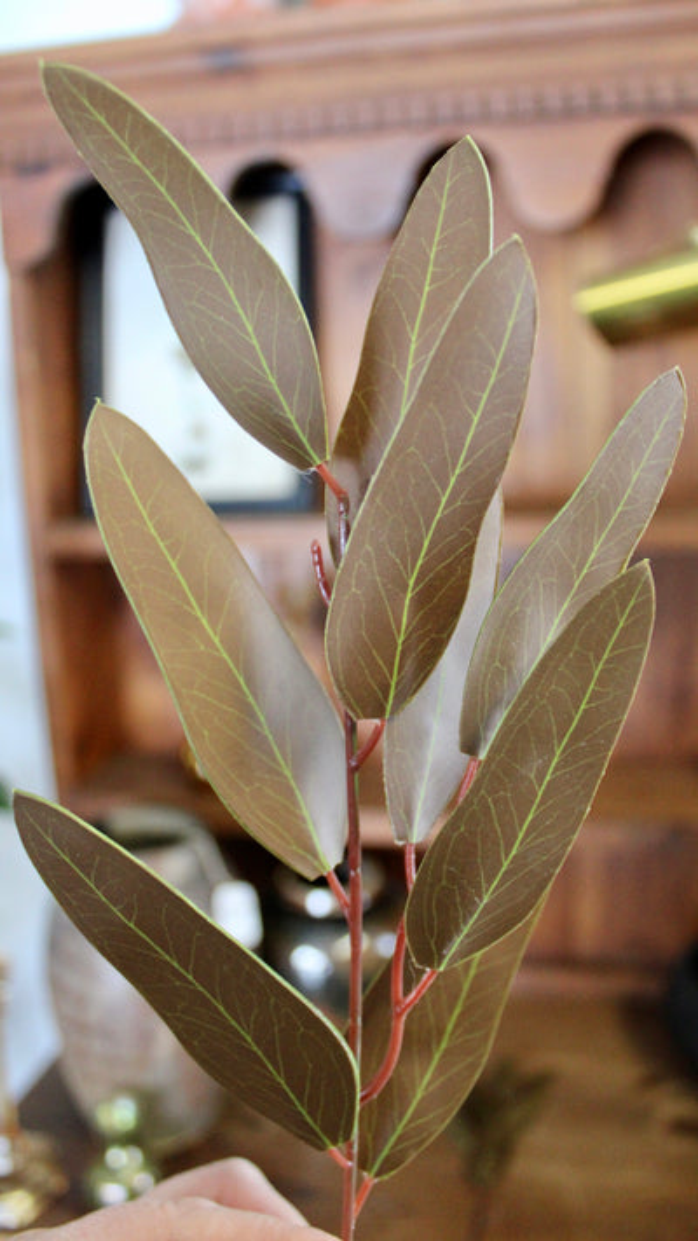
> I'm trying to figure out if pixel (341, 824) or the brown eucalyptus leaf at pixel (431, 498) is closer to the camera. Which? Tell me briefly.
Going with the brown eucalyptus leaf at pixel (431, 498).
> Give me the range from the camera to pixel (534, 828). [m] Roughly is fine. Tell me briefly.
About 0.39 m from the camera.
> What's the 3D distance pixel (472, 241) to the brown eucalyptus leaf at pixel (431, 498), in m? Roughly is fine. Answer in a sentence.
The distance is about 0.08 m.
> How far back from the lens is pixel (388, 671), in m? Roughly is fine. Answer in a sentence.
Pixel (388, 671) sits about 0.41 m away.
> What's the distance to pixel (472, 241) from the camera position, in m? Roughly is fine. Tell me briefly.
Estimated at 0.41 m.
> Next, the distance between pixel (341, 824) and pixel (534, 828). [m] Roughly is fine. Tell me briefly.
Just about 0.07 m.
